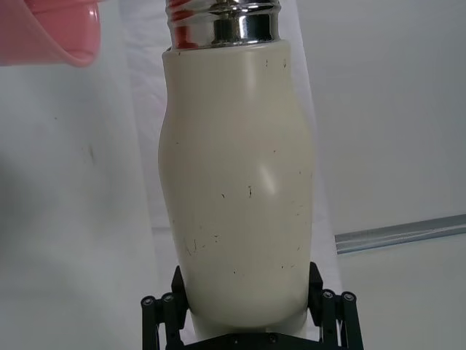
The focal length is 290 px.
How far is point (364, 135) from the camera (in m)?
0.683
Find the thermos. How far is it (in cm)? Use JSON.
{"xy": [237, 183], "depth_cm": 11.0}
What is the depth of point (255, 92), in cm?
10.2
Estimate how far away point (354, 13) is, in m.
0.617
